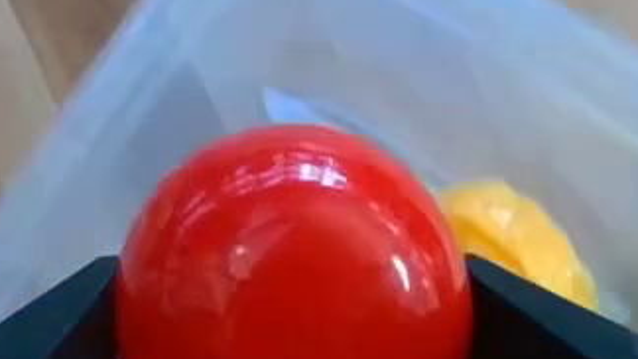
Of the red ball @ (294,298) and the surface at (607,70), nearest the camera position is the red ball @ (294,298).
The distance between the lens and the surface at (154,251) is eighty-eight millimetres.
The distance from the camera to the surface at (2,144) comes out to one hundred ninety millimetres.
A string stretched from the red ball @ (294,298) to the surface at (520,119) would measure one hundred thirty-seven millimetres.
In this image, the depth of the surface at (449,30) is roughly two hundred three millimetres.
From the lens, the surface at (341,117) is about one hundred ninety-eight millimetres away.
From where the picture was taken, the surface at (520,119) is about two hundred one millimetres away.
